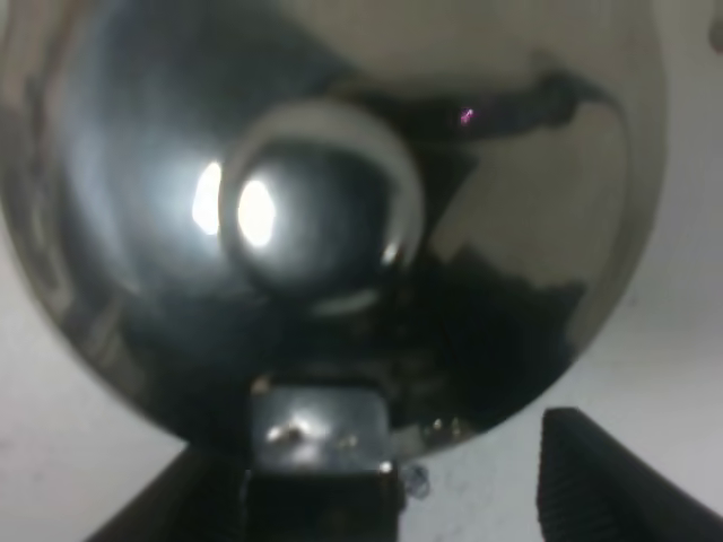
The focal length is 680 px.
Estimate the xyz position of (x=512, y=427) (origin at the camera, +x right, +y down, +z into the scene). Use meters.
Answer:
(0.040, 0.039, 0.177)

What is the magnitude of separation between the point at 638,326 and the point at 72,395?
14.5 cm

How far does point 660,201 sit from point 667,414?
0.179 feet

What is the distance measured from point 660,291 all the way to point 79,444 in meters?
0.154

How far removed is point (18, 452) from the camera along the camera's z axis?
0.182 meters

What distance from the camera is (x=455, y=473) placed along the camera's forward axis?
0.590ft

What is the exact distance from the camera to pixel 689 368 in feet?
0.564

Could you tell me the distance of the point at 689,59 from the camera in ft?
0.515

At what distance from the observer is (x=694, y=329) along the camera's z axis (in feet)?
0.557

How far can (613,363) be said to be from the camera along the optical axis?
0.566ft

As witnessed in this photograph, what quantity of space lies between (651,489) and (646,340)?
89 millimetres

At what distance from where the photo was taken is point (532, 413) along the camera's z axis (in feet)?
0.576

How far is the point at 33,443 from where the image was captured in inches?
7.16

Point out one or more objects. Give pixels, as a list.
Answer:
- shiny dome (329, 203)

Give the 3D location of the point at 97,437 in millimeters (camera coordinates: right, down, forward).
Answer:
(-69, 43, 181)
